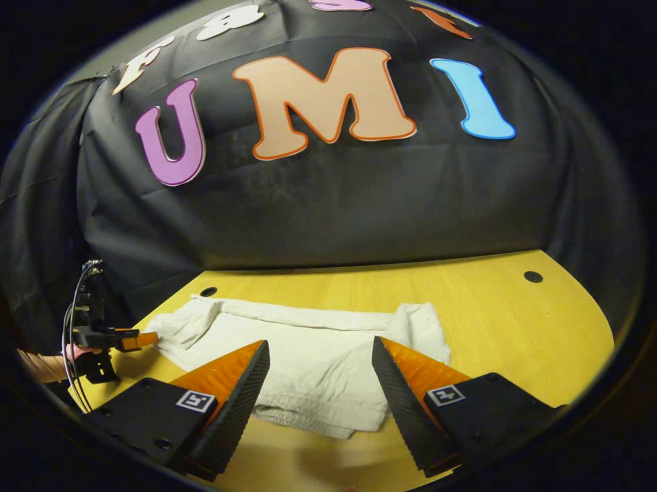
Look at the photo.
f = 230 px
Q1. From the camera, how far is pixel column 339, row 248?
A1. 20.5 in

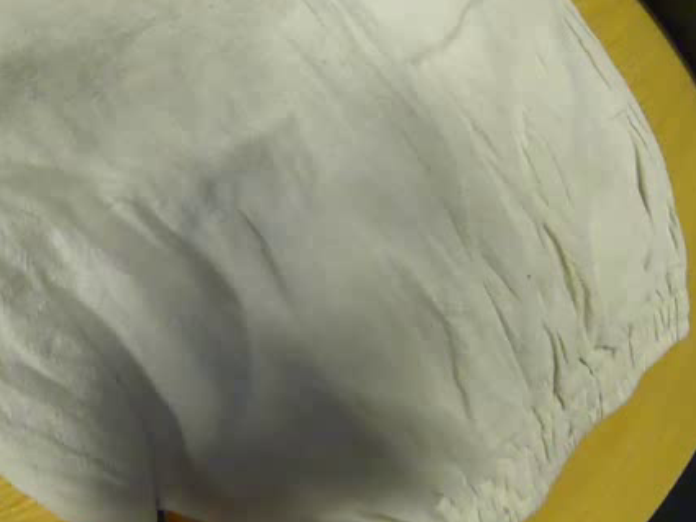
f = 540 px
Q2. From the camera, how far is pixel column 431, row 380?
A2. 6.8 in

